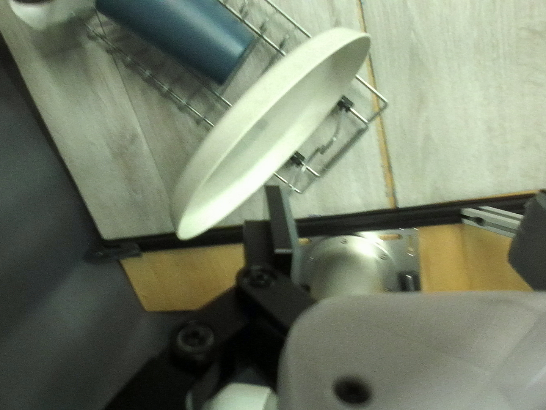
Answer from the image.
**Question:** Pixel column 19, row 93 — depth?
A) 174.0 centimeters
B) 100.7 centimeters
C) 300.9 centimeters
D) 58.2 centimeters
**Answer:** D

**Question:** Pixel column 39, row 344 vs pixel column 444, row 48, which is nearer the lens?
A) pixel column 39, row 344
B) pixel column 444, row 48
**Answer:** B

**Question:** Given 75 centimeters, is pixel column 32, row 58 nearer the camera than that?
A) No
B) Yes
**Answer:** B

